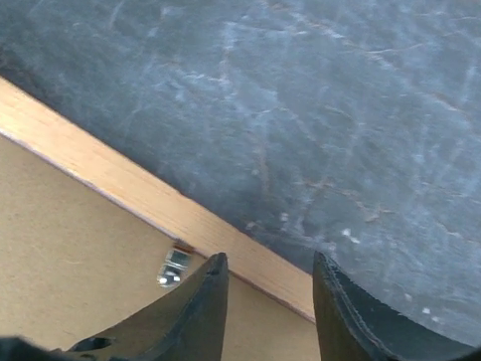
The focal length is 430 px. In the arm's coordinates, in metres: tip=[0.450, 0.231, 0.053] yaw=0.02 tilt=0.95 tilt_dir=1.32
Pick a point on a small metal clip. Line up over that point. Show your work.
Small metal clip: pixel (177, 261)
Where the gripper would land: (253, 257)
Error right in the picture ≈ -0.028 m
Error up in the picture ≈ -0.001 m
Picture right, in the arm's axes = (cos(yaw), sin(yaw)) = (cos(0.02), sin(0.02)) = (1.000, 0.020)
Picture up, in the arm's axes = (-sin(yaw), cos(yaw)) = (-0.020, 1.000)
Move = error right × picture right + error up × picture up = -0.028 × (1.000, 0.020) + (-0.001) × (-0.020, 1.000) = (-0.028, -0.002) m
Target = tip + move = (0.450, 0.231) + (-0.028, -0.002) = (0.422, 0.229) m
Length of the move = √((-0.028)² + (-0.002)²) = 0.028 m
Lined up already (within 0.02 m)? 0.028 ≥ 0.02, so no
